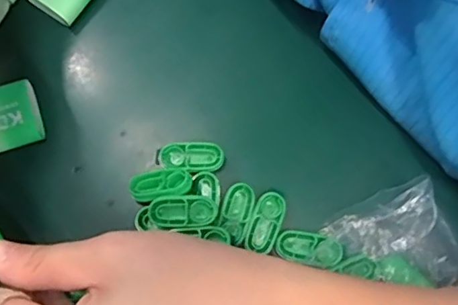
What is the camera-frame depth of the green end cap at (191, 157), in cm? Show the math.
Opposite edges: (157, 157), (225, 157)
True size parallel to the image plane ≈ 3.7 cm
Apparent size = 225 - 157 = 68 px
Focal length ≈ 510 px
Distance = focal length · true size / apparent size = 510 · 3.7 / 68 = 27.8 cm
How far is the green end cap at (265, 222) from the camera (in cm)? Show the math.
Opposite edges: (277, 192), (254, 251)
True size parallel to the image plane ≈ 3.3 cm
Apparent size = √((277 - 254)² + (251 - 192)²) = 63 px
Distance = focal length · true size / apparent size = 510 · 3.3 / 63 = 26.7 cm
